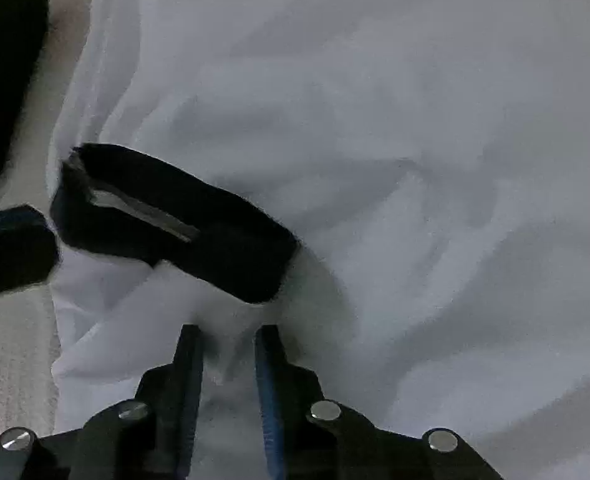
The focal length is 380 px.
Pixel (389, 2) and pixel (460, 276): which of them is farther from the lens?
pixel (389, 2)
Pixel (516, 435) and pixel (376, 443): which of them is farther from the lens?
pixel (516, 435)
Determine whether pixel (409, 315) is located at a distance greater than 4.8 cm from the camera.
yes
